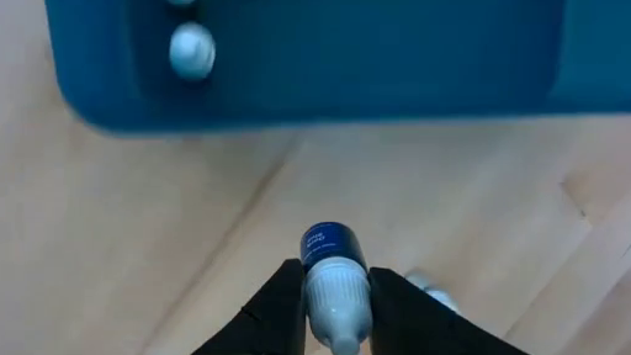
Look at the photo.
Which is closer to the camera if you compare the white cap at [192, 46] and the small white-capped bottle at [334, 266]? The small white-capped bottle.
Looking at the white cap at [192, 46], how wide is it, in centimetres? Roughly 1.8 centimeters.
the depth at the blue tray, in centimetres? Roughly 20.1 centimeters.
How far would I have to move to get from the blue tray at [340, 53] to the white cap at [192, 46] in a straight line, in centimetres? Roughly 8.2 centimeters.
